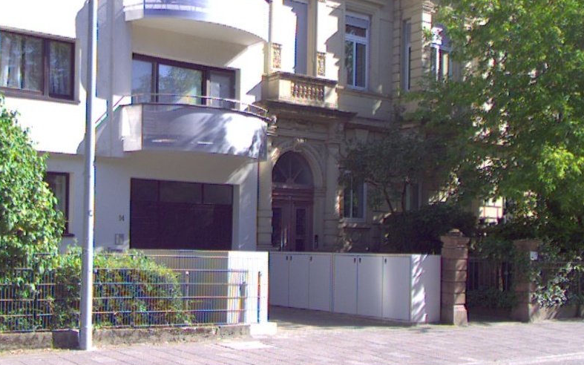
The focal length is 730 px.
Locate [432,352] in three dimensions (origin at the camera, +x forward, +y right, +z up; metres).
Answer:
(11.10, 1.97, -2.37)

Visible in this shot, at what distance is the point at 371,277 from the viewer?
15151 millimetres

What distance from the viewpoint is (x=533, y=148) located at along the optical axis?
16674mm

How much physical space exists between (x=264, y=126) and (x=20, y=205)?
10871 mm

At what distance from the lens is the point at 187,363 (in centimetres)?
839

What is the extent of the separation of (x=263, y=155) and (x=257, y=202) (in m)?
1.21

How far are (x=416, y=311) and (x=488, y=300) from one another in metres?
3.26

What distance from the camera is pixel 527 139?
16.7 metres

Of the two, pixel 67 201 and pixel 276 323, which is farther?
pixel 67 201

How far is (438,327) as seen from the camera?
13569mm

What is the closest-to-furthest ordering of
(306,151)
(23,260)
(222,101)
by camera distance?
(23,260) → (222,101) → (306,151)

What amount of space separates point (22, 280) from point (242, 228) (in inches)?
401

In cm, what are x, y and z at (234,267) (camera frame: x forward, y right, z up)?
(1185, -94, -131)

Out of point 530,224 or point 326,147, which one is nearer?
point 530,224

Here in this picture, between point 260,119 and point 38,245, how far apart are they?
9.78 meters

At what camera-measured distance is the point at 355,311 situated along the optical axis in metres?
15.3

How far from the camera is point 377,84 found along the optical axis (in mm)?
23130

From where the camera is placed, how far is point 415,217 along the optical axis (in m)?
20.8

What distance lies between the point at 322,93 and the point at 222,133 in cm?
458

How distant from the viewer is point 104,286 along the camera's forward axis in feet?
34.1

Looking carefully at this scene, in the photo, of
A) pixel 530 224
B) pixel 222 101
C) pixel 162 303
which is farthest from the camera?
pixel 530 224

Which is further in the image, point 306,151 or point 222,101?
point 306,151

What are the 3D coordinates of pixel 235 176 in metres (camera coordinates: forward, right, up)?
(19.06, -1.50, 0.16)
